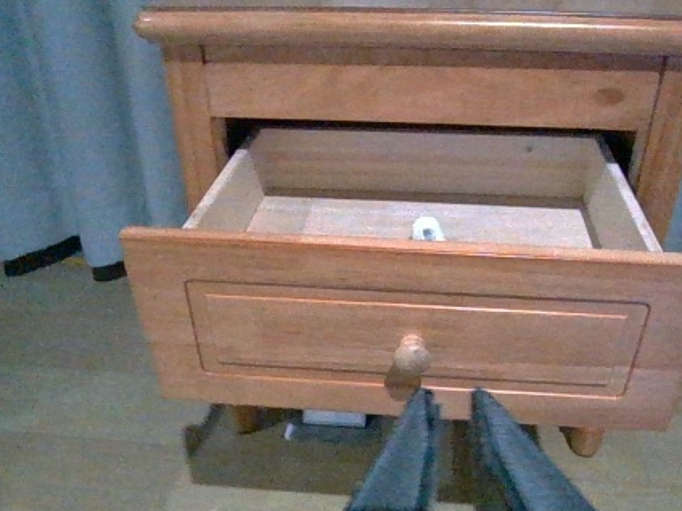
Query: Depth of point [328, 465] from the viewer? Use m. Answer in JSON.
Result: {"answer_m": 0.746}
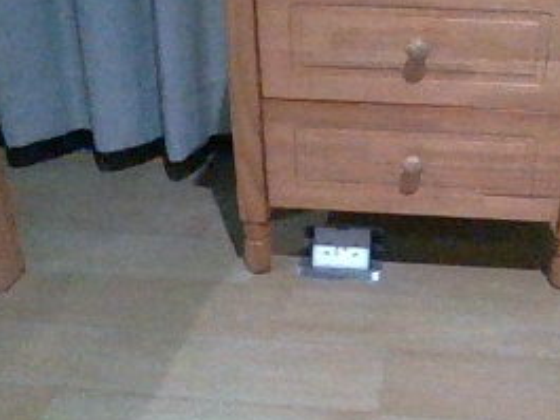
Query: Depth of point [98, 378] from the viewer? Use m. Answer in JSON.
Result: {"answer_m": 0.988}
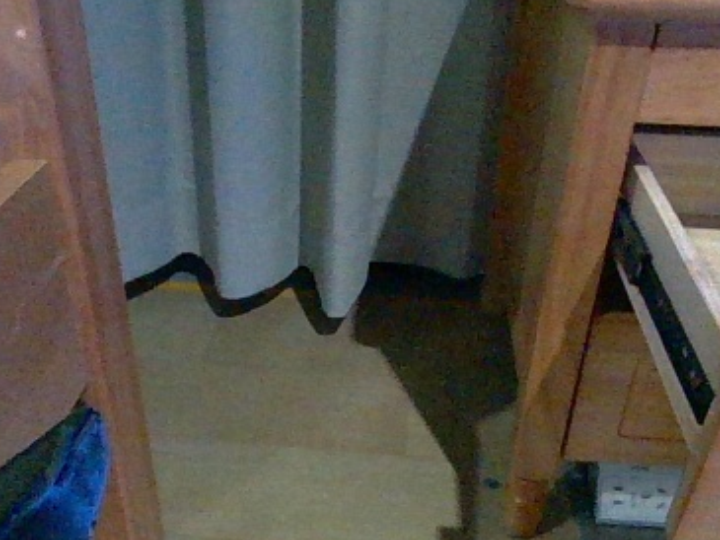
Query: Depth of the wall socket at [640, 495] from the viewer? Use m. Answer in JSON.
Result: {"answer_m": 0.714}
